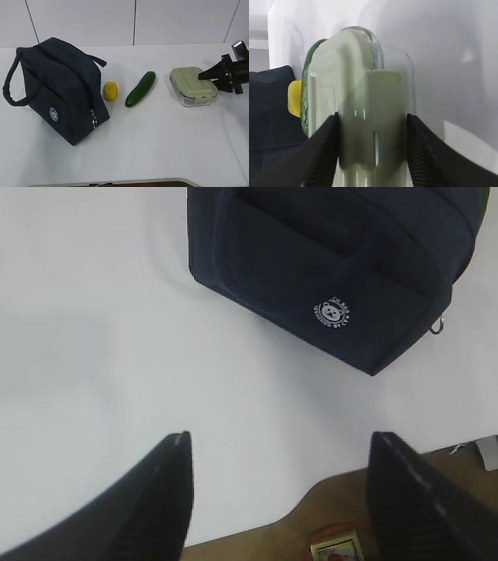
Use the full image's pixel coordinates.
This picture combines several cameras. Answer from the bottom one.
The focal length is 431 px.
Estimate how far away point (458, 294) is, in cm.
46.7
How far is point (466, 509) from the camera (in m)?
0.079
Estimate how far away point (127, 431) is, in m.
0.399
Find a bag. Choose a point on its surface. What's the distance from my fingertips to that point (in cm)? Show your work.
Where the fingertips would meet: at (283, 477), depth ~ 12.0 cm
Bag: at (344, 240), depth ~ 32.8 cm
Forward = object depth - fingertip depth = 32.8 - 12.0 = 20.8 cm
Right of the fingertips ~ 5.1 cm
Down from the fingertips ~ -11.8 cm
Straight-line distance = sqrt(forward**2 + right**2 + down**2) = sqrt(20.8**2 + 5.1**2 + (-11.8)**2) = 24.5 cm
